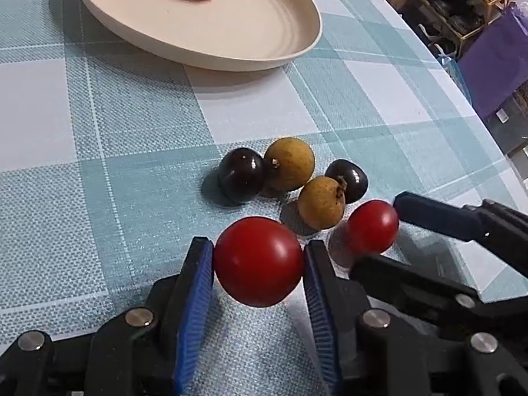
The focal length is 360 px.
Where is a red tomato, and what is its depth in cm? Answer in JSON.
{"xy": [259, 258], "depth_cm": 11.4}
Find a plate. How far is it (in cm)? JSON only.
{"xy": [262, 21], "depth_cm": 28.2}
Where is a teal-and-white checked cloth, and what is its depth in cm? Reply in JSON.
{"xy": [1, 170], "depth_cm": 13.5}
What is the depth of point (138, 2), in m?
0.23
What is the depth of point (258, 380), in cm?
13.1
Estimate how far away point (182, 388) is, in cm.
6.7
